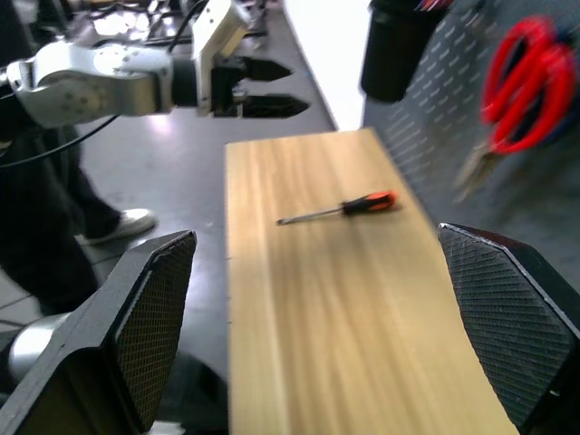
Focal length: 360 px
Can you tell if point (139, 371) is more than 4 inches away from the camera? Return a boolean.

False

What's the straight distance from point (315, 239) over to point (139, 371) (inches)? Answer in a sentence.

The real-world distance between point (315, 239) and point (139, 371) is approximately 16.9 inches.

Hey, which is nearer the camera, point (362, 346) or point (359, 204)? Answer in a sentence.

Between point (359, 204) and point (362, 346), the nearer to the camera turns out to be point (362, 346).

